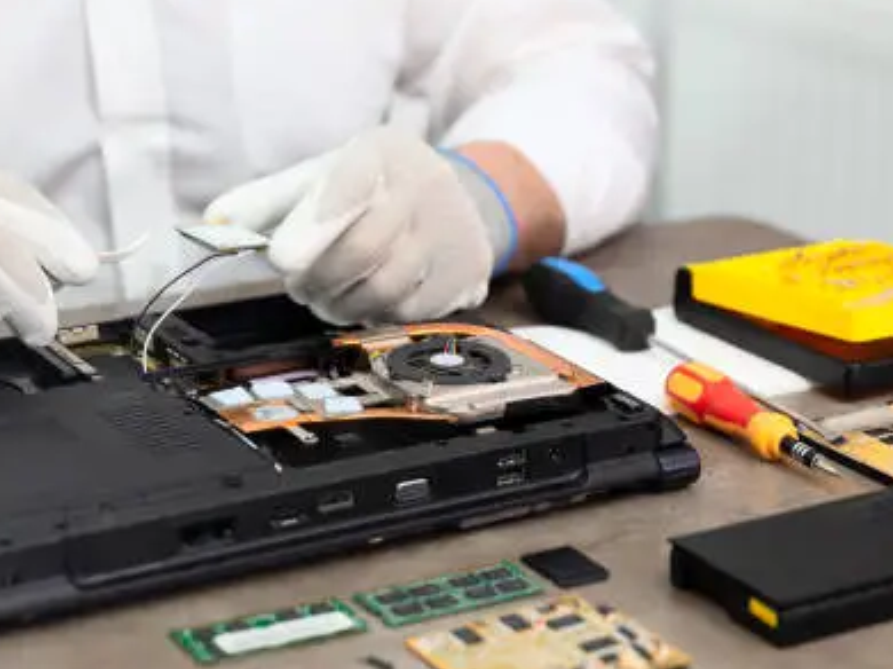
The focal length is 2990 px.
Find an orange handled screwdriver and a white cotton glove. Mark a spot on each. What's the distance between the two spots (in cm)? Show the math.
Orange handled screwdriver: at (738, 415), depth ≈ 127.3 cm
White cotton glove: at (378, 230), depth ≈ 137.4 cm
Gap in the image plane ≈ 17.5 cm
Depth gap = 137.4 - 127.3 = 10.1 cm
Total distance = sqrt(gap in the image plane^2 + depth gap^2) = sqrt(17.5^2 + 10.1^2) = 20.2 cm
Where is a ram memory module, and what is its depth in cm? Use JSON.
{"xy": [269, 631], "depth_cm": 110.9}
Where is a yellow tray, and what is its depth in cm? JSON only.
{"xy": [859, 292], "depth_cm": 137.4}
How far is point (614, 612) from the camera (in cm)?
112.4
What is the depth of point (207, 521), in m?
1.139
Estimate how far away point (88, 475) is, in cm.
115.9
